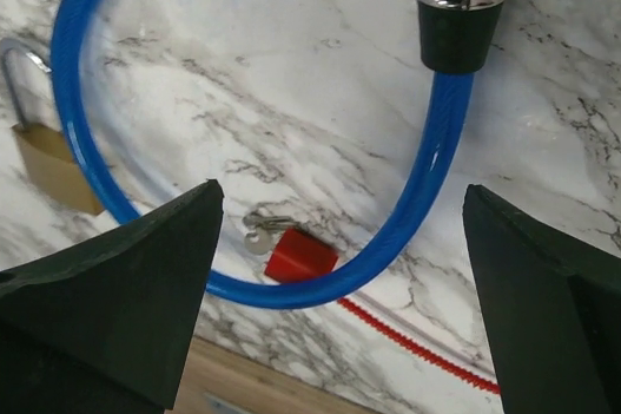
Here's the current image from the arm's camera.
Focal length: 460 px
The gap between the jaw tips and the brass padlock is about 223 mm.
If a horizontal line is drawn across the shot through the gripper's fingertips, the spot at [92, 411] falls below it.
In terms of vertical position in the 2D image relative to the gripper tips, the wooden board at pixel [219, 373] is further down.
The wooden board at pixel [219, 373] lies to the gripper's left.
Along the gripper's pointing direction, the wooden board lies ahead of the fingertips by 12 mm.
